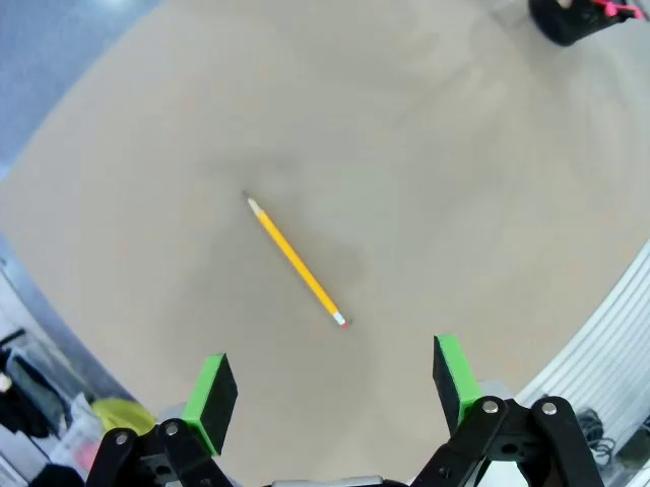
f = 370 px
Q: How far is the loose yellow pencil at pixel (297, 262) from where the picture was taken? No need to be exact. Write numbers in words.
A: thirty-four centimetres
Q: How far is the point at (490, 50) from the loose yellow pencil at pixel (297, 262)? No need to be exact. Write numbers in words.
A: thirty-one centimetres
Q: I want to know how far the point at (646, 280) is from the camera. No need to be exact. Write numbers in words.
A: fifty-five centimetres
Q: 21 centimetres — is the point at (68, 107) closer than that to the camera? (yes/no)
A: no
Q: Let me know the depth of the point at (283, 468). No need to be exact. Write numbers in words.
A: thirty-eight centimetres
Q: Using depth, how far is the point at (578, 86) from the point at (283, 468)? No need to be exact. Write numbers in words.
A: fifty-eight centimetres
